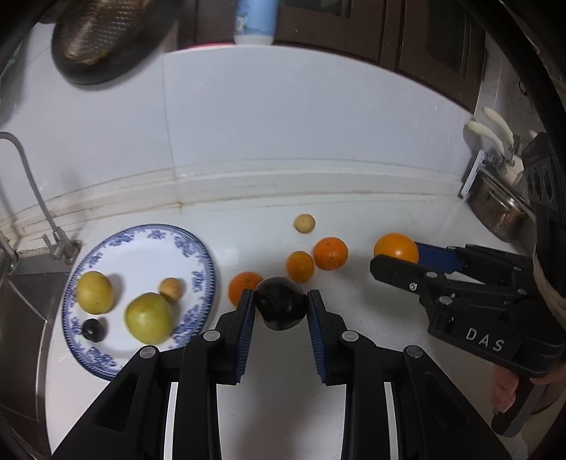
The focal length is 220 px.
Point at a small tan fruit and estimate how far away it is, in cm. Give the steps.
Position in the image: (304, 223)
Opposite edges: (293, 223), (315, 223)
Apparent size = 315 − 293 = 22 px
Physical size ≈ 3.0 cm
Distance from the camera = focal length × physical size / apparent size = 220 × 3.0 / 22 = 30.0 cm
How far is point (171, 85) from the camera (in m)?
0.212
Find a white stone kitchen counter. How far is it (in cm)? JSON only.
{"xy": [362, 309], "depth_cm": 22.0}
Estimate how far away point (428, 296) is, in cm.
9.0
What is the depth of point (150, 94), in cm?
21.0
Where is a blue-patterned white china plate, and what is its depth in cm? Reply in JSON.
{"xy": [142, 248], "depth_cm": 25.1}
